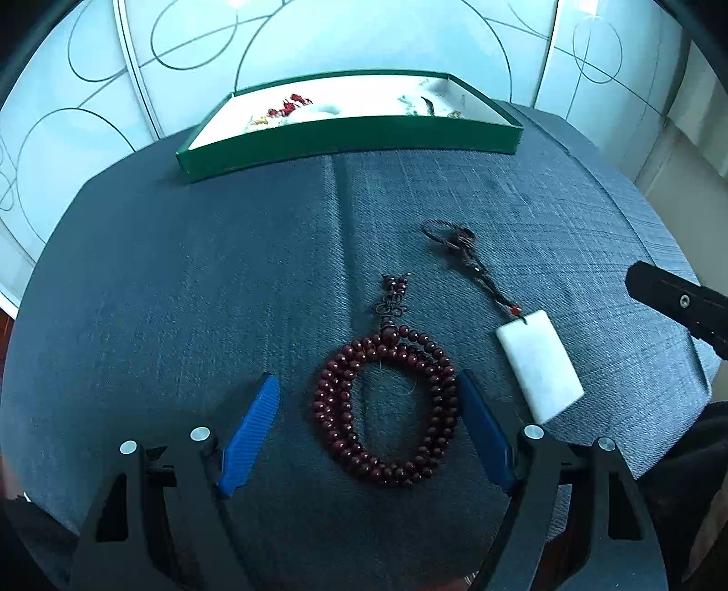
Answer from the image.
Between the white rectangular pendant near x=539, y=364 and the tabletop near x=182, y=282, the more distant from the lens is the tabletop.
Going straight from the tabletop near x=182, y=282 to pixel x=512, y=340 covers 0.194 metres.
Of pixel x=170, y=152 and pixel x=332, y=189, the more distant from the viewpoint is pixel x=170, y=152.
